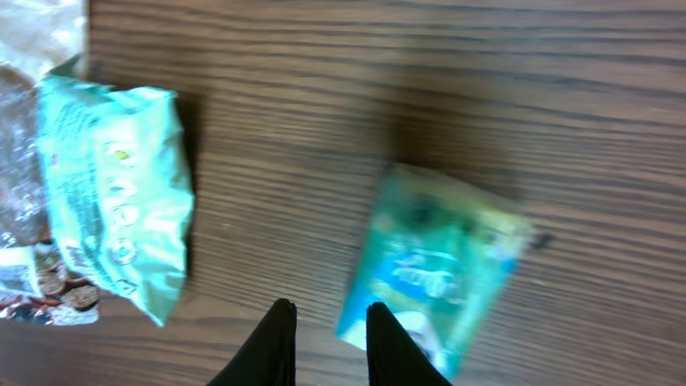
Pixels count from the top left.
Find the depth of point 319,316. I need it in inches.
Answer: 6.8 inches.
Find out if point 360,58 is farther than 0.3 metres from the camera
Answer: No.
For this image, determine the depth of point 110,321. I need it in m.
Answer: 0.219 metres.
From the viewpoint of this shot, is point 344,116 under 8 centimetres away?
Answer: No.
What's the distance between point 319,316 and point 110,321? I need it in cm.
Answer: 14.5 centimetres.
